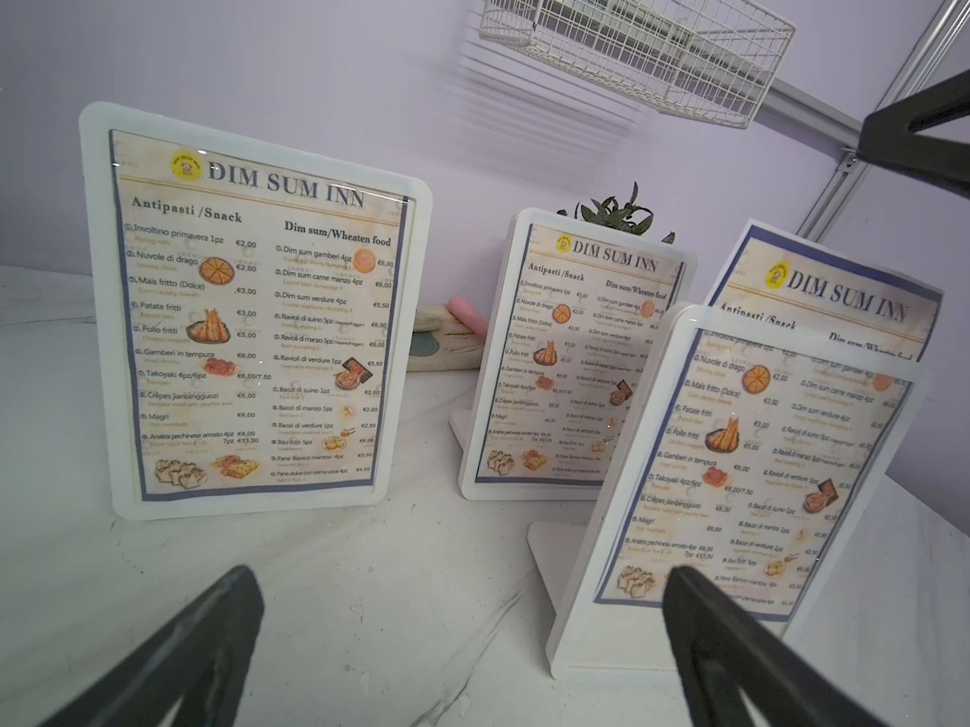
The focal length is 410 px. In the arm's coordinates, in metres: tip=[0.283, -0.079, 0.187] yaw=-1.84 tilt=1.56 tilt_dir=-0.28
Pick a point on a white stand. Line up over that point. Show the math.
White stand: at (556, 549)
Where the gripper would land: below the image
Offset right in the image ≈ 0.119 m
Offset up in the image ≈ 0.162 m
Image right, in the arm's axes = (cos(yaw), sin(yaw)) = (cos(-1.84), sin(-1.84)) = (-0.266, -0.964)
Image up, in the arm's axes = (-sin(yaw), cos(yaw)) = (0.964, -0.266)
Move = offset right × image right + offset up × image up = 0.119 × (-0.266, -0.964) + 0.162 × (0.964, -0.266) = (0.125, -0.158) m
Target = tip + move = (0.283, -0.079) + (0.125, -0.158) = (0.408, -0.237) m
Distance to move = √(0.125² + (-0.158)²) = 0.201 m
Lined up before moving (within 0.02 m)? 0.201 ≥ 0.02, so no
